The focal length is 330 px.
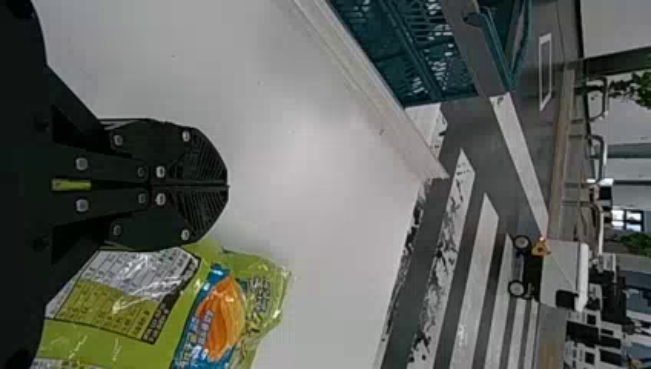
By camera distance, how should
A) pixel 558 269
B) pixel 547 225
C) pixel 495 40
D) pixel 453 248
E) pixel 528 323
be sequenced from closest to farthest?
pixel 495 40, pixel 453 248, pixel 558 269, pixel 528 323, pixel 547 225

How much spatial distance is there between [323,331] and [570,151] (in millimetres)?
7865

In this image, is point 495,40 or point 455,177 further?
point 455,177

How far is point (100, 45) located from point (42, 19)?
0.030 metres

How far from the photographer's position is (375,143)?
465 millimetres

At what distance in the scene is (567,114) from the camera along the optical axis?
6.705 m

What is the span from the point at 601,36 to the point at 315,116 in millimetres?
9423

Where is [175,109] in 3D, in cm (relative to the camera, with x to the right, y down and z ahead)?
(-12.2, -5.7, 26.1)

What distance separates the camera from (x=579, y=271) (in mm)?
3503

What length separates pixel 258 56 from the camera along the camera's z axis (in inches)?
12.62

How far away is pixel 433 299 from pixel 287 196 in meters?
2.309

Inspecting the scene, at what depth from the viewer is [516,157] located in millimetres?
4067

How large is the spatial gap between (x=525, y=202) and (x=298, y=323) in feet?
16.087

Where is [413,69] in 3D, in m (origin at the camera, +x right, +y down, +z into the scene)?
(0.106, -0.144, 0.424)

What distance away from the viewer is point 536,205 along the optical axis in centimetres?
501.4

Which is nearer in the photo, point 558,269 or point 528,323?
point 558,269

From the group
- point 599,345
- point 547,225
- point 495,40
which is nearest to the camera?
point 495,40

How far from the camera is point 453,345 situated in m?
2.654

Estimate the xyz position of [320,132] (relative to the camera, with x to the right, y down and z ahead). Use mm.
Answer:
(-12, -57, 384)

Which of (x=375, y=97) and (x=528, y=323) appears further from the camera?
(x=528, y=323)

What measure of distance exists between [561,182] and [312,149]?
7021mm

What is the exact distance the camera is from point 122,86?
23.3cm

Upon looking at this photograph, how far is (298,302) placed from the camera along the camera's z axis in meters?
0.358
